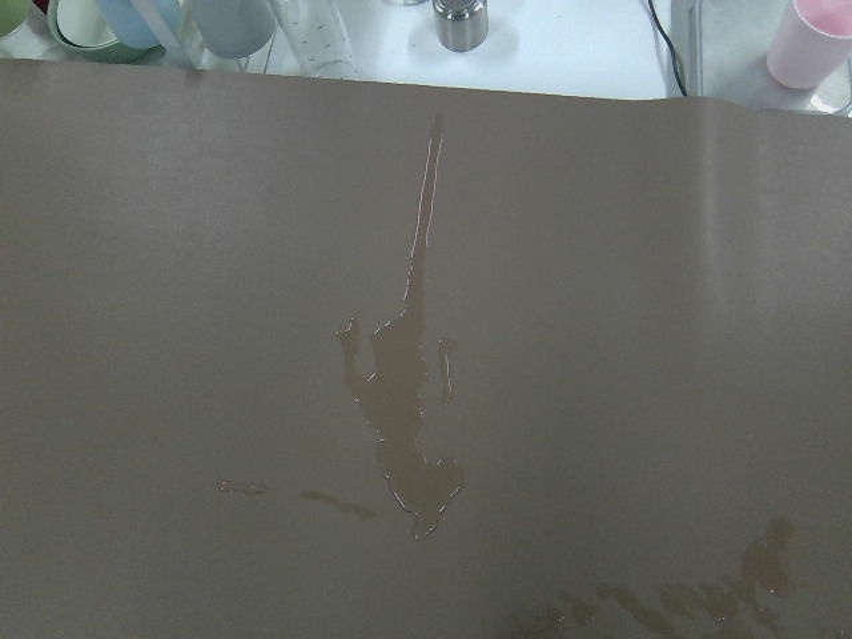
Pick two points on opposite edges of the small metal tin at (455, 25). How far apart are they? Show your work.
True size ≈ 5.5 cm
Edge pixels: (435, 25), (487, 25)
Size in the image = 487 − 435 = 52 px
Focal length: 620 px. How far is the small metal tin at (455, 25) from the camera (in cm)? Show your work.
Depth = focal length × true size ÷ size in the image = 620 × 5.5 ÷ 52 = 65.6 cm
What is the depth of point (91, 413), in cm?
50.4
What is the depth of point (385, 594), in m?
0.439
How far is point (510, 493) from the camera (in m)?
0.447
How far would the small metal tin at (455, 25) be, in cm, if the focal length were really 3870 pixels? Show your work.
Depth = focal length × true size ÷ size in the image = 3870 × 5.5 ÷ 52 = 409.3 cm
